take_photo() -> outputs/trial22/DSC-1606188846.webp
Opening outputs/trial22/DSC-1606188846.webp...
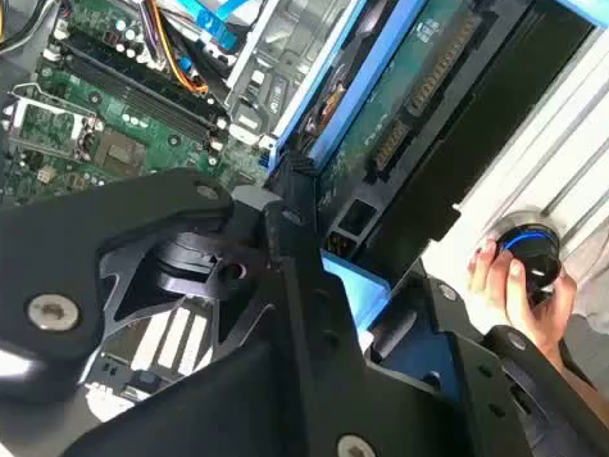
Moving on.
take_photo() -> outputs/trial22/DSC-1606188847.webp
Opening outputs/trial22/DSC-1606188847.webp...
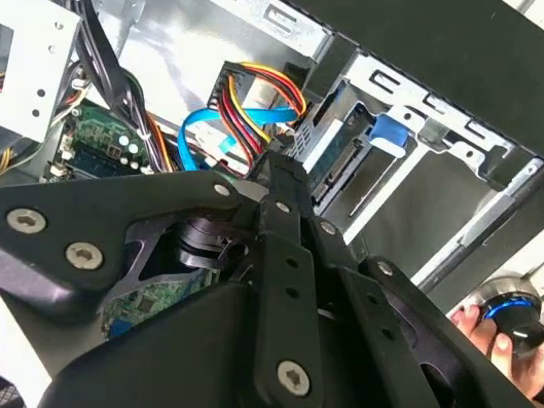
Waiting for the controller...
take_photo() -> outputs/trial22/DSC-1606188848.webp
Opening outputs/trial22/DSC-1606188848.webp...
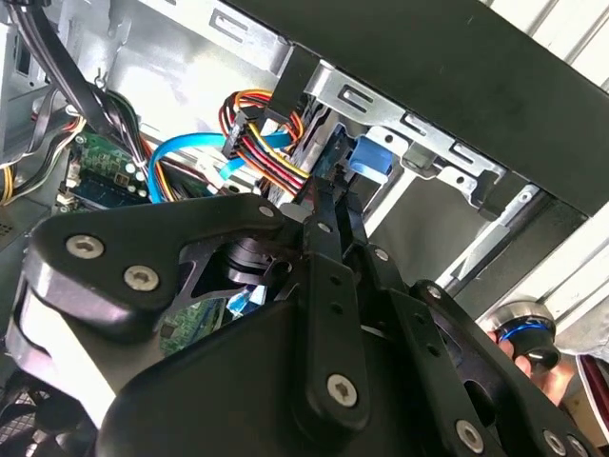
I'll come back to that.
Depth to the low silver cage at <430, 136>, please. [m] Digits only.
0.134
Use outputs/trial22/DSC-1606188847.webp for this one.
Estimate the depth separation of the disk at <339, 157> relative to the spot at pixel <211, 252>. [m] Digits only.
0.089
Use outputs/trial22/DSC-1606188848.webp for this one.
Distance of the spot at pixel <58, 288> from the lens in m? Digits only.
0.064
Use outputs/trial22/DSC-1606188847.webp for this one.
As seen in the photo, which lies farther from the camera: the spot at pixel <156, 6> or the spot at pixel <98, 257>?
spot at pixel <156, 6>
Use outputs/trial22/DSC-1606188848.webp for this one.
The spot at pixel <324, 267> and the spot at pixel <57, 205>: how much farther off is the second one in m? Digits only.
0.244
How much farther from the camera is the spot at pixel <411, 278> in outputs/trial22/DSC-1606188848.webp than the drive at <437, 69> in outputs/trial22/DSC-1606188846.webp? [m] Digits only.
0.129
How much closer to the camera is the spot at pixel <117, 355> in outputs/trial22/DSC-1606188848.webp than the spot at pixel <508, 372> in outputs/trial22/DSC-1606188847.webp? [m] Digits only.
0.352
